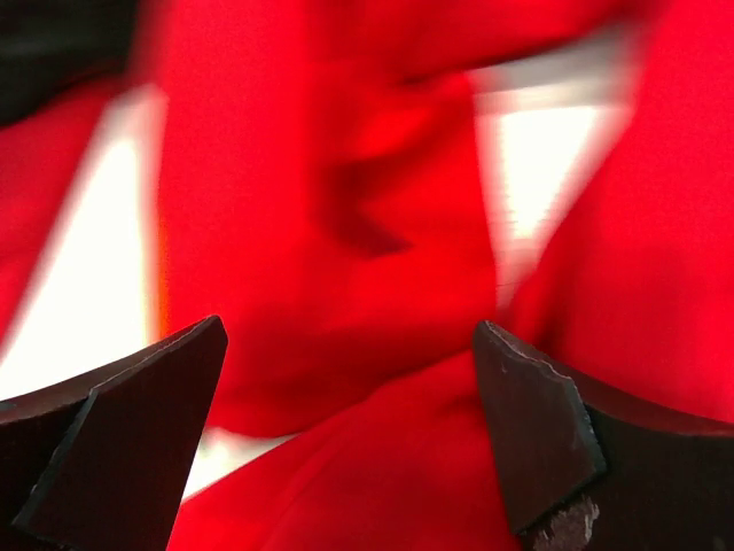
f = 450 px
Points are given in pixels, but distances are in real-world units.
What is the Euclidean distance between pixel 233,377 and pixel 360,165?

10.9 centimeters

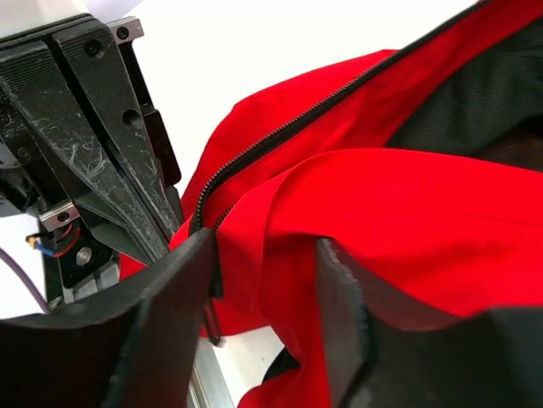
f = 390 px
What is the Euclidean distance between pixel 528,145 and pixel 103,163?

26.0 centimeters

